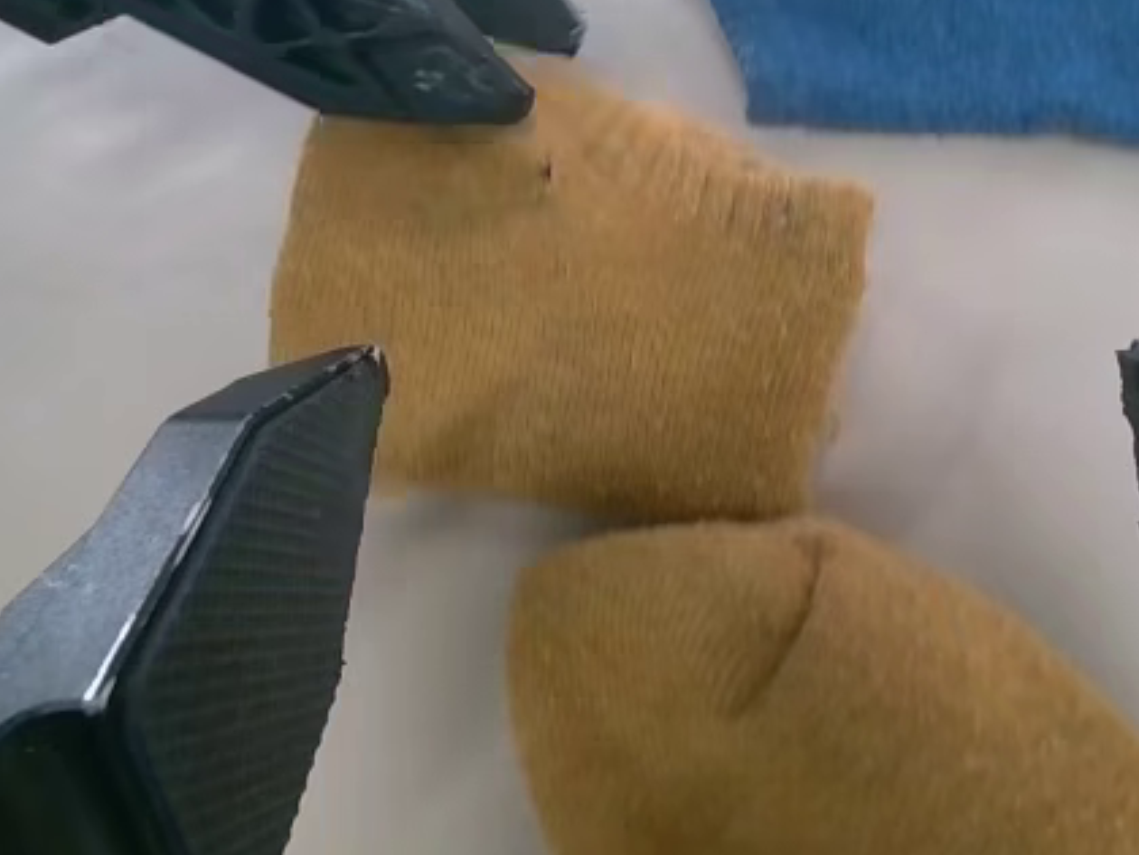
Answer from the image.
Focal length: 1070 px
true width of the mustard sock at (608, 302) (m)	0.082
the mustard sock at (608, 302) depth (m)	0.152
